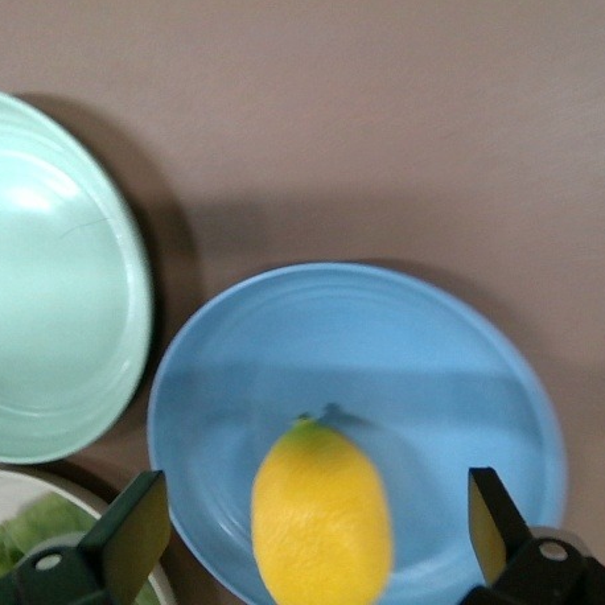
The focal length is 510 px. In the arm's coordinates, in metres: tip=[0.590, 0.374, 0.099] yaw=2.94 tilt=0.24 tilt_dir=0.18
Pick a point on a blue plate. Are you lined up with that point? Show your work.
Blue plate: at (359, 346)
Going straight down, the gripper lands at: (368, 378)
Gap right in the picture: about -0.003 m
Gap up in the picture: about 0.016 m
Picture right, in the arm's axes = (cos(yaw), sin(yaw)) = (cos(2.94), sin(2.94)) = (-0.980, 0.200)
Picture up, in the arm's axes = (-sin(yaw), cos(yaw)) = (-0.200, -0.980)
Move = gap right * picture right + gap up * picture up = -0.003 * (-0.980, 0.200) + 0.016 * (-0.200, -0.980) = (0.000, -0.016) m
Goal = tip + move = (0.590, 0.374) + (0.000, -0.016) = (0.590, 0.358) m
Length of the move = sqrt(0.000^2 + (-0.016)^2) = 0.016 m
Lined up (within 0.02 m)? 0.016 < 0.02, so yes
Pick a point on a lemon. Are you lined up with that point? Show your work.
Lemon: at (319, 513)
Going straight down, the gripper lands at: (368, 378)
Gap right in the picture: about -0.012 m
Gap up in the picture: about -0.042 m
Picture right, in the arm's axes = (cos(yaw), sin(yaw)) = (cos(2.94), sin(2.94)) = (-0.980, 0.200)
Picture up, in the arm's axes = (-sin(yaw), cos(yaw)) = (-0.200, -0.980)
Move = gap right * picture right + gap up * picture up = -0.012 * (-0.980, 0.200) + (-0.042) * (-0.200, -0.980) = (0.020, 0.039) m
Goal = tip + move = (0.590, 0.374) + (0.020, 0.039) = (0.610, 0.413) m
Length of the move = sqrt(0.020^2 + 0.039^2) = 0.044 m
Lined up (within 0.02 m)? 0.044 >= 0.02, so no
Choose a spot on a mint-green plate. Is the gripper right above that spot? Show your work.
Mint-green plate: at (40, 287)
Going straight down, the gripper lands at: (368, 378)
Gap right in the picture: about -0.187 m
Gap up in the picture: about 0.038 m
Picture right, in the arm's axes = (cos(yaw), sin(yaw)) = (cos(2.94), sin(2.94)) = (-0.980, 0.200)
Picture up, in the arm's axes = (-sin(yaw), cos(yaw)) = (-0.200, -0.980)
Move = gap right * picture right + gap up * picture up = -0.187 * (-0.980, 0.200) + 0.038 * (-0.200, -0.980) = (0.176, -0.075) m
Goal = tip + move = (0.590, 0.374) + (0.176, -0.075) = (0.766, 0.299) m
Length of the move = sqrt(0.176^2 + (-0.075)^2) = 0.191 m
Lined up (within 0.02 m)? 0.191 >= 0.02, so no
